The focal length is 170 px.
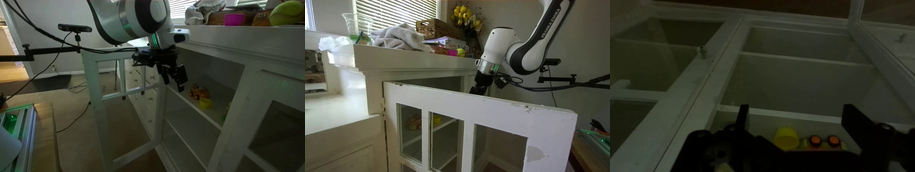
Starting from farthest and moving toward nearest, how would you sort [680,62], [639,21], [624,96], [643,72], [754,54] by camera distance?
[639,21], [754,54], [680,62], [643,72], [624,96]

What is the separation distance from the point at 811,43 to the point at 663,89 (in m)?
0.72

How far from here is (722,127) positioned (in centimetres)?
44.0

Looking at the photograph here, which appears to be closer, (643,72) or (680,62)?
(643,72)

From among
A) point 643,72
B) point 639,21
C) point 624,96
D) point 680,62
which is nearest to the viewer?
point 624,96

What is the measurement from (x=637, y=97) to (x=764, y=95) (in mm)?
457

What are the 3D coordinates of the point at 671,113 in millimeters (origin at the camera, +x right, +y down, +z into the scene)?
(-173, 51, 331)

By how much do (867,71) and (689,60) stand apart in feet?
2.01

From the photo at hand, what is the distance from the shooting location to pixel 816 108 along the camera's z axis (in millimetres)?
752

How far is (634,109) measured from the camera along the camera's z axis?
355 mm

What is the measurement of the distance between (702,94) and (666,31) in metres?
0.49

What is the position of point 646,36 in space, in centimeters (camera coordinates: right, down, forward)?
(-44.9, -19.4, 67.4)

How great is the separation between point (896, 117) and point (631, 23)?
41.42 inches

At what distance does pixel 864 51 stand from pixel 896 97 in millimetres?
226

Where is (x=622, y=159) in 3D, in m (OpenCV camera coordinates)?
(-0.205, 0.106, 0.255)

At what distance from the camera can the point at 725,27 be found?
747 millimetres

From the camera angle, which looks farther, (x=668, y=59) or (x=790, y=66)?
(x=790, y=66)

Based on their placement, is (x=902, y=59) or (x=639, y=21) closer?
(x=902, y=59)

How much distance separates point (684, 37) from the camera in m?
0.69

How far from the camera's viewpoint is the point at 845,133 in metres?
0.42

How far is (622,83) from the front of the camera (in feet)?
1.33

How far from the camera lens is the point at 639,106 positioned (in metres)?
0.36

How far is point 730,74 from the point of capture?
1.620 feet
